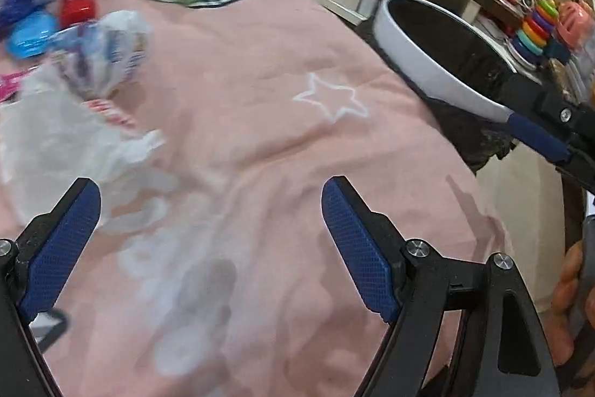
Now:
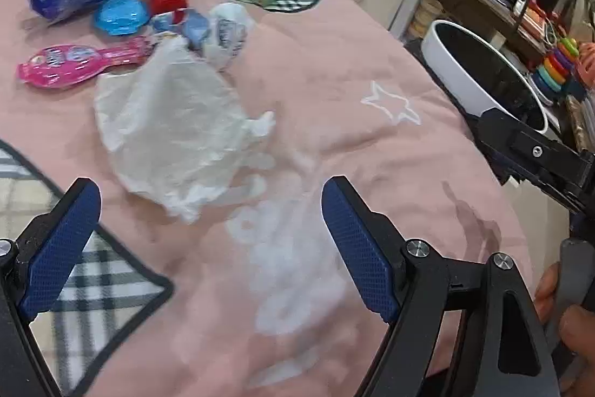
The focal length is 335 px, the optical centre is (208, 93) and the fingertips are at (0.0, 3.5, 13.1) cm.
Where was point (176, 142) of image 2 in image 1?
[49, 174]
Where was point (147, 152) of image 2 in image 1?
[29, 184]
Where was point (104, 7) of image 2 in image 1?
[16, 30]
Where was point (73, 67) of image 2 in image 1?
out of view
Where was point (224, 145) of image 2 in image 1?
[94, 175]
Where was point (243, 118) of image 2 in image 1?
[116, 143]
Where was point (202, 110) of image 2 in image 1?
[66, 139]
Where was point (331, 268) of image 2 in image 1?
[239, 302]
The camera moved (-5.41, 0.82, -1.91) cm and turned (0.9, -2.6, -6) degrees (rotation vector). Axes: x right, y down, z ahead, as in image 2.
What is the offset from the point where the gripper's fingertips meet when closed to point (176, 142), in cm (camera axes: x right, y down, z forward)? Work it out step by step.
In image 1: (49, 174)
Lens distortion: too large to triangulate
Estimated depth ≈ 15.7 cm
Right of the camera = (x - centre x) * depth / focal length = (176 - 208) * 15.7 / 335 = -1.5 cm
Down from the camera = (y - centre y) * depth / focal length = (142 - 93) * 15.7 / 335 = 2.3 cm
From the fingertips = (right, down, depth) - fingertips = (-1.5, 2.3, 15.7) - (0.0, 3.5, 13.1) = (-1.5, -1.2, 2.6) cm
Would closing now pinch that exact spot? no
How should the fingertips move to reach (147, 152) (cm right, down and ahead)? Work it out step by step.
In image 1: (29, 184)
Lens distortion: too large to triangulate
Estimated depth ≈ 16.1 cm
Right of the camera = (x - centre x) * depth / focal length = (147 - 208) * 16.1 / 335 = -2.9 cm
Down from the camera = (y - centre y) * depth / focal length = (152 - 93) * 16.1 / 335 = 2.8 cm
From the fingertips = (right, down, depth) - fingertips = (-2.9, 2.8, 16.1) - (0.0, 3.5, 13.1) = (-2.9, -0.7, 3.0) cm
Would closing now pinch that exact spot? no
